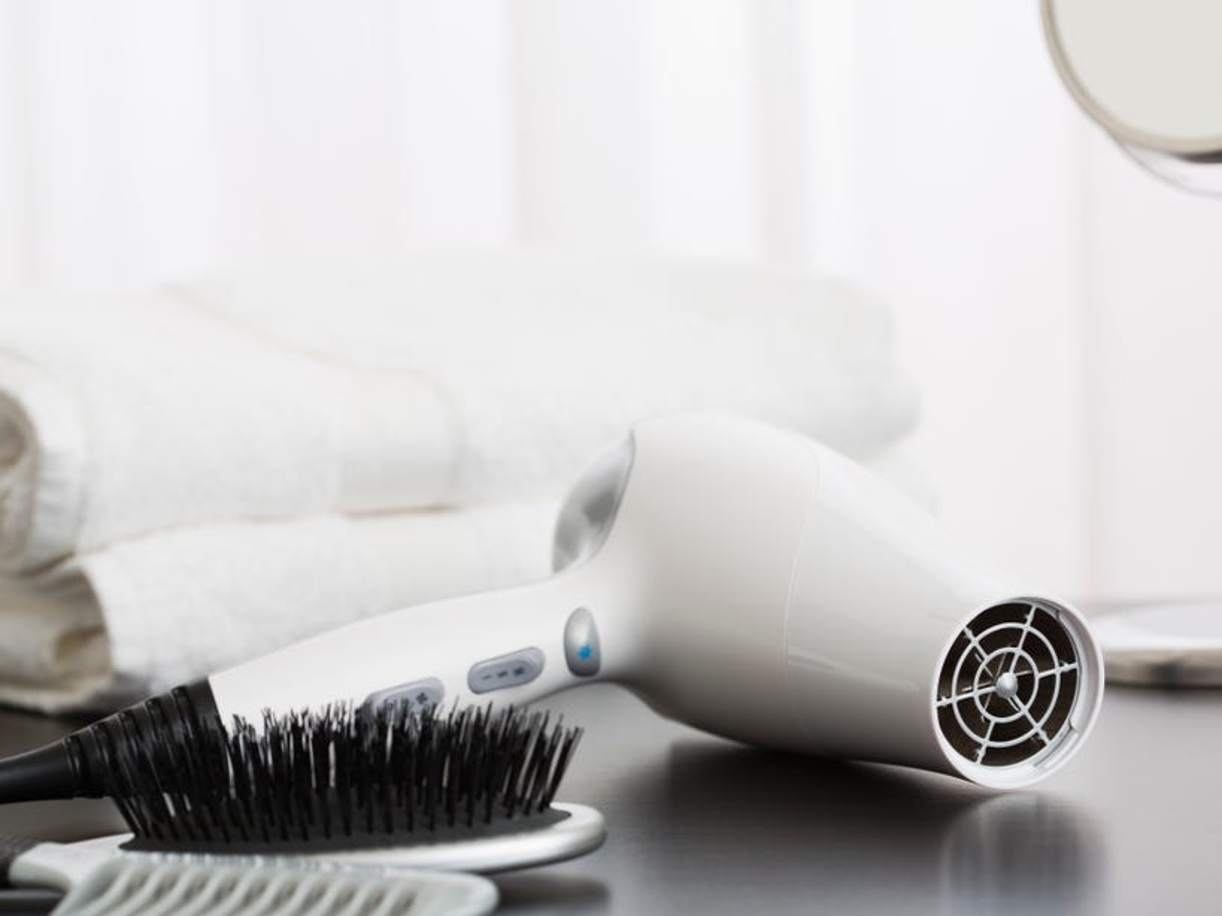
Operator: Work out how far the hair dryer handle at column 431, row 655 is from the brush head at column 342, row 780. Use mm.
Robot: 115 mm
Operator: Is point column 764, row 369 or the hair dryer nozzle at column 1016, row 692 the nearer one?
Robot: the hair dryer nozzle at column 1016, row 692
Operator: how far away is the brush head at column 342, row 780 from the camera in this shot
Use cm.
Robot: 58.8 cm
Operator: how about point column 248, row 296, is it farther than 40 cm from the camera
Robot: yes
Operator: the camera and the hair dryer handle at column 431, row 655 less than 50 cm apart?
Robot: no
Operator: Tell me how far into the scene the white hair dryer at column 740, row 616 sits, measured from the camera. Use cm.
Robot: 68.7 cm
